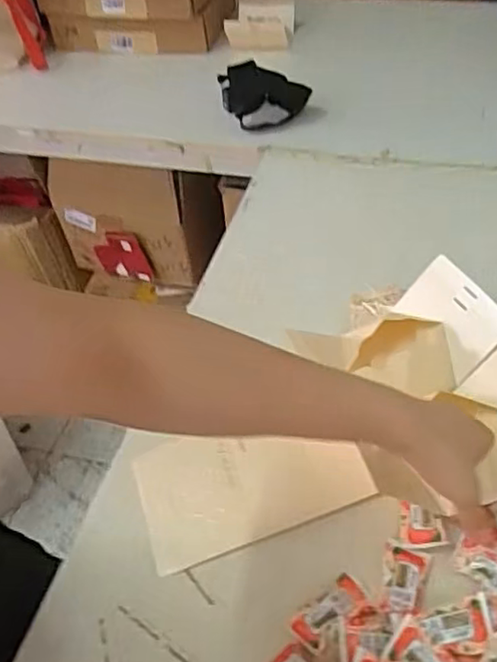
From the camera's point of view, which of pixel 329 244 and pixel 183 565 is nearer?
pixel 183 565

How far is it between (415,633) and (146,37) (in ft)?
3.865

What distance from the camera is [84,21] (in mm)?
1241

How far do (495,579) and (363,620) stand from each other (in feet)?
0.368

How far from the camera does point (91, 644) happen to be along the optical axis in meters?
0.533

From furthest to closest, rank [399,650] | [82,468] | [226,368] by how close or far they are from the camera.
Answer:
[82,468] > [399,650] > [226,368]

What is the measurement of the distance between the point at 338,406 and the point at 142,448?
290mm

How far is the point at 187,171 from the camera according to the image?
1.092 metres

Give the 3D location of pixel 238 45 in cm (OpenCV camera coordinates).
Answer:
(-1.9, -59.6, 120.4)

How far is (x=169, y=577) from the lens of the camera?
0.559 meters

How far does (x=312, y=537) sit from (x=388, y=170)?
593 millimetres

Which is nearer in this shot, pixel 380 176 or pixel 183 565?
pixel 183 565

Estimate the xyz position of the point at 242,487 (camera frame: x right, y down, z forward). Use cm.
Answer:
(-0.3, 14.6, 59.9)

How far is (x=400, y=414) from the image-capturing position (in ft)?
1.315

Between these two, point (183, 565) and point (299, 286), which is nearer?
point (183, 565)

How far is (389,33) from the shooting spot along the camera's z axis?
4.212 ft

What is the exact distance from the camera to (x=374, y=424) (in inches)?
15.76

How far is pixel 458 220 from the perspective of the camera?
2.893 ft

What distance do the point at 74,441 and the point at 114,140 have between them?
2.437 feet

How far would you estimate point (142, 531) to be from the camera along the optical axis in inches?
23.00

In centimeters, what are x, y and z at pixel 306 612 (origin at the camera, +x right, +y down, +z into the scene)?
(5.0, 22.6, 51.8)

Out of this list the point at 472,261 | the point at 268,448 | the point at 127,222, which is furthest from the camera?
the point at 127,222

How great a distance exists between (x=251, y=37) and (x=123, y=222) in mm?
477
